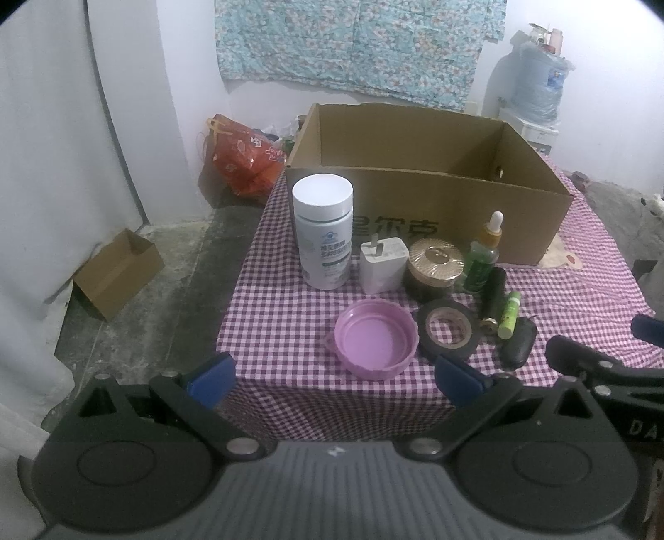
how far is it the pink lid located at (x=375, y=339) to the orange bag located at (x=244, y=158)
I need it in centimetres. It comes to 95 centimetres.
how far is it the open cardboard box located at (x=456, y=216) to the green stick located at (x=509, y=314)
I need it in centimetres. It comes to 12 centimetres.
how far is it the gold-lidded jar located at (x=434, y=266) to point (x=196, y=317)
I need it in centimetres. It comes to 79 centimetres.
how far is it the white pill bottle located at (x=323, y=233) to the green dropper bottle located at (x=481, y=258)
I need it in centimetres. It comes to 16 centimetres.
